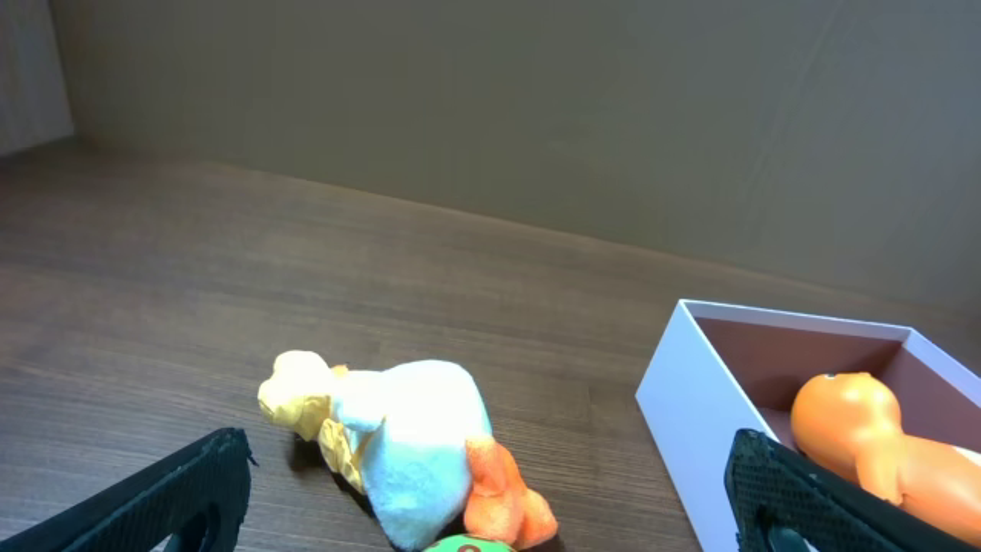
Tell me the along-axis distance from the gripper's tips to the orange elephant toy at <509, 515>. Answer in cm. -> 9.5 cm
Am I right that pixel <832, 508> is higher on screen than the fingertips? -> no
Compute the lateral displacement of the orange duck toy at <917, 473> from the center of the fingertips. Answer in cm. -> 24.5 cm right
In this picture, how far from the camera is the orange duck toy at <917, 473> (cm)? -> 28.3 cm
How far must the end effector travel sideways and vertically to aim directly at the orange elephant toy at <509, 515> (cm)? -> 0.9 cm right; 13.8 cm down
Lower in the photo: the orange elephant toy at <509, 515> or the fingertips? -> the orange elephant toy at <509, 515>
